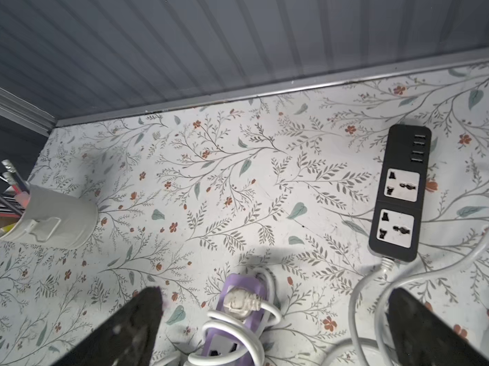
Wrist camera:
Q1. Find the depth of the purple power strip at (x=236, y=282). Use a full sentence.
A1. The distance from the camera to the purple power strip at (x=236, y=282) is 29 centimeters.

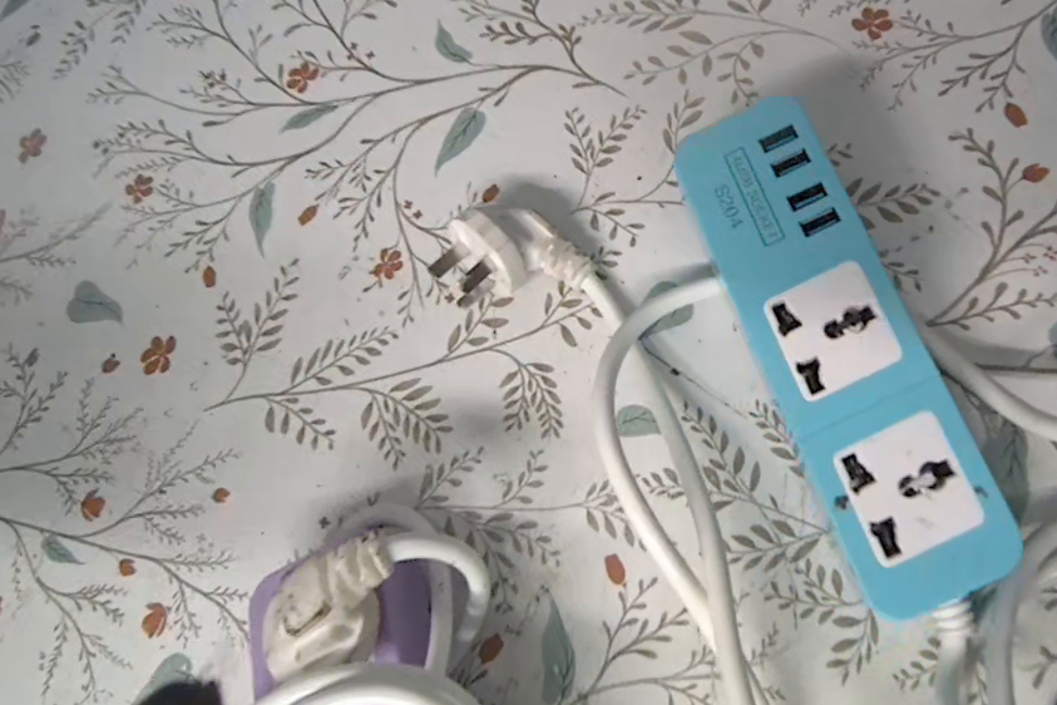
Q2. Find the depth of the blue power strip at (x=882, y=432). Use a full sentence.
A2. The distance from the camera to the blue power strip at (x=882, y=432) is 26 centimeters.

